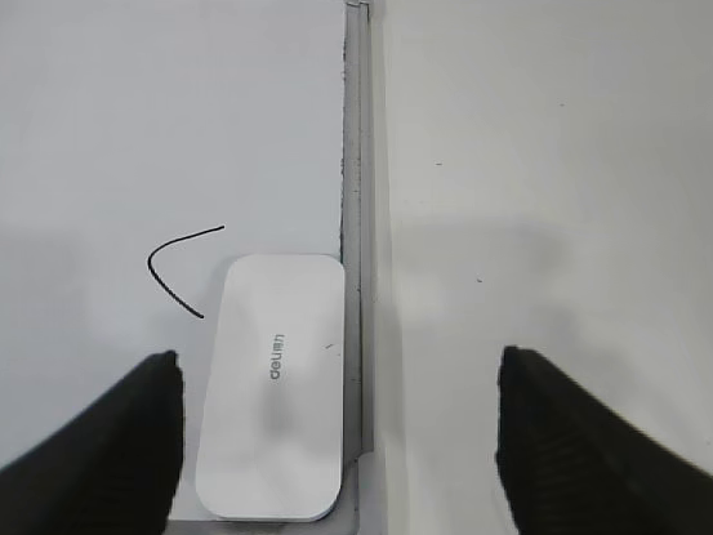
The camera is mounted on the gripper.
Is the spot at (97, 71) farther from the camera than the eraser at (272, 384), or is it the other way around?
The spot at (97, 71), I'd say.
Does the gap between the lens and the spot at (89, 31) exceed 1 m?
no
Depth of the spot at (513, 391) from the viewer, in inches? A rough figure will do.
About 4 in.
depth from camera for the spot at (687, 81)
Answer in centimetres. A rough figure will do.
Close to 46 cm.
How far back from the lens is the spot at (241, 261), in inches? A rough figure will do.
I'd say 13 in.
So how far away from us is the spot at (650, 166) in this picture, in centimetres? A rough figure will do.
41 cm or so.
